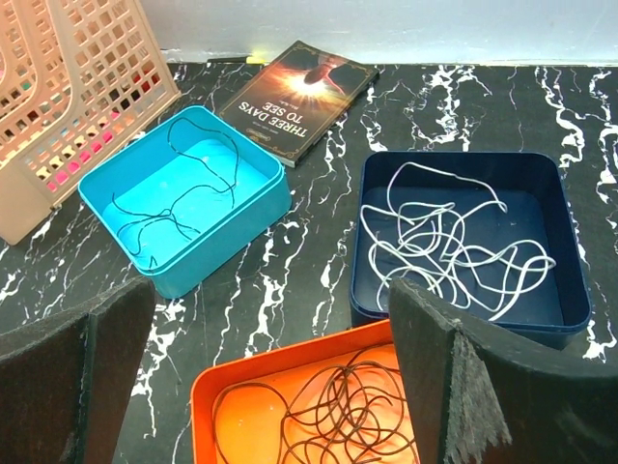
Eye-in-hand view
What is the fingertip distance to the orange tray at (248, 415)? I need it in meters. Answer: 0.253 m
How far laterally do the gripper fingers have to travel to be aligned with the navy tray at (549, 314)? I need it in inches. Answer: Right: 9.4 in
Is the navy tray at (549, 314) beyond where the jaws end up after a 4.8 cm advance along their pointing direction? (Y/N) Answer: Y
